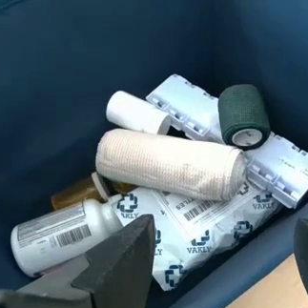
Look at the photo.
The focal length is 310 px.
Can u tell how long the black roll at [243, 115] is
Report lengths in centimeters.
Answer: 6.9 centimeters
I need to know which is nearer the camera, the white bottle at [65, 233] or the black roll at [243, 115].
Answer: the black roll
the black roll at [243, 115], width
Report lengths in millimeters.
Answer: 49 millimeters
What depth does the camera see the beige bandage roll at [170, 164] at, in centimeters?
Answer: 31.1 centimeters
